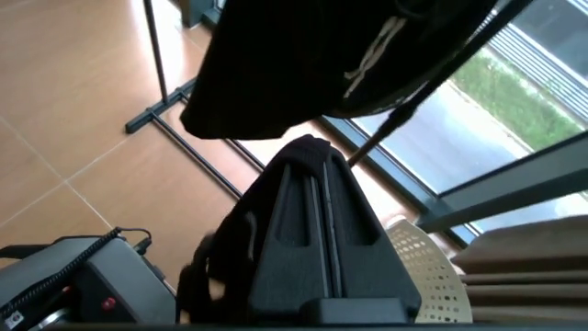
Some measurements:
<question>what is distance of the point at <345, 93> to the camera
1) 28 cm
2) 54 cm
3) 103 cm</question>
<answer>2</answer>
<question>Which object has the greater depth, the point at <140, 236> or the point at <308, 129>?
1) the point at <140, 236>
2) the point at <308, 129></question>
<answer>2</answer>
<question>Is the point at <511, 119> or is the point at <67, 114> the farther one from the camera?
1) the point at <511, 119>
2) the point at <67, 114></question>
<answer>2</answer>
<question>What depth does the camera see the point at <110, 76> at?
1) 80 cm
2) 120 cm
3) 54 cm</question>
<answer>2</answer>
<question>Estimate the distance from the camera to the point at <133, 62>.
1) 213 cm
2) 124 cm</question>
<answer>2</answer>
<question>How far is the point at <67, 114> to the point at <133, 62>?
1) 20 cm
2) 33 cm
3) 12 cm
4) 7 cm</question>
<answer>2</answer>
